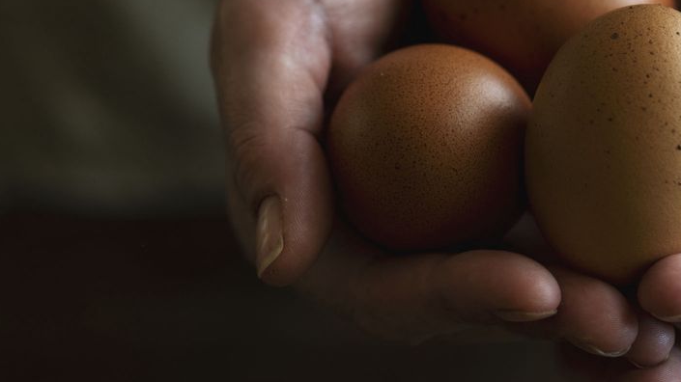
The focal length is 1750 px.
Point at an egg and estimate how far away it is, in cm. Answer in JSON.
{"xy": [632, 141], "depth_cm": 35.3}
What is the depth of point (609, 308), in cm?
35.0
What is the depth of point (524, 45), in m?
0.40
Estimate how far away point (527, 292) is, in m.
0.35
